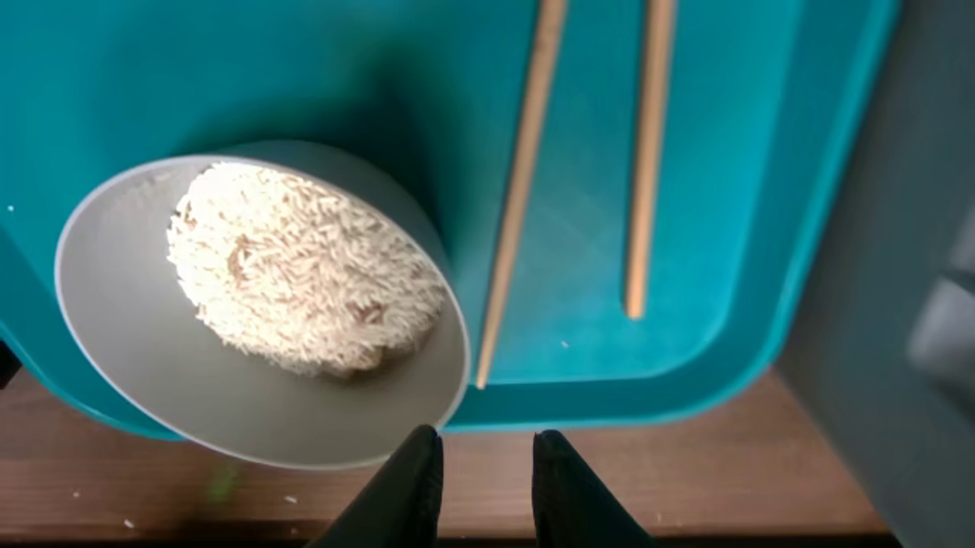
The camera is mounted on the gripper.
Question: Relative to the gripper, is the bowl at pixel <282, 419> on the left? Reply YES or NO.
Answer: YES

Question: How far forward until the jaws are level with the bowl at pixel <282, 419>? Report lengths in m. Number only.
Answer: 0.075

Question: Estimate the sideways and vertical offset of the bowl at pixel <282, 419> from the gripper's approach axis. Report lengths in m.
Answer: left by 0.079; down by 0.061

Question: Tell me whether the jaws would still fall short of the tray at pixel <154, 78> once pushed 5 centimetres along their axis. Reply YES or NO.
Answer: YES

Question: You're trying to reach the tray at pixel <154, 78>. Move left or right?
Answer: left

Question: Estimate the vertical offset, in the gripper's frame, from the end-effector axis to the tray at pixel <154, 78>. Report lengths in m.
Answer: up by 0.060

